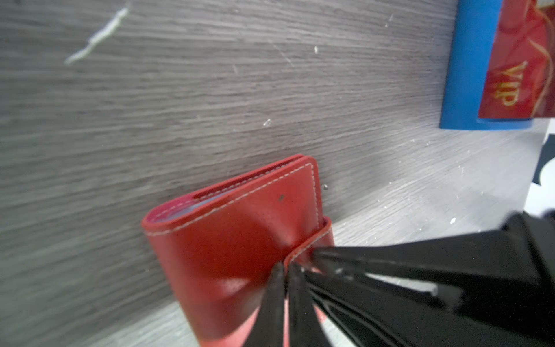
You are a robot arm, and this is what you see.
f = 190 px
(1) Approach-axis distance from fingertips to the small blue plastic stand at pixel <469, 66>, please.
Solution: 4.0 in.
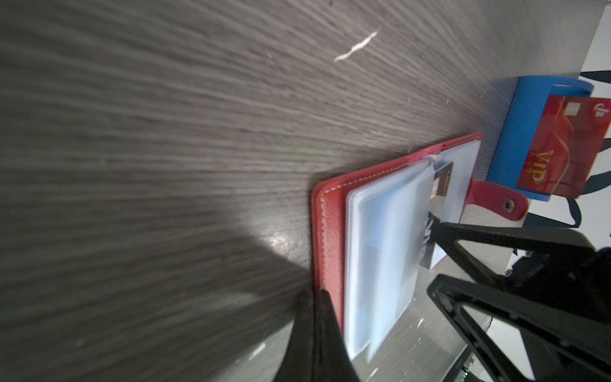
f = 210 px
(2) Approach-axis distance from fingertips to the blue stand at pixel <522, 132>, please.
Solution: 5.4 in.
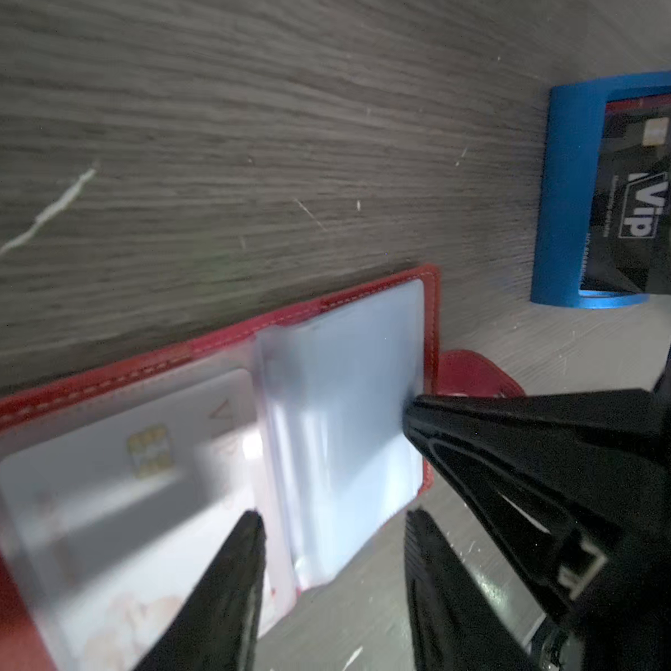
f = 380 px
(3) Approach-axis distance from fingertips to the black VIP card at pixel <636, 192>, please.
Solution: 5.2 in.
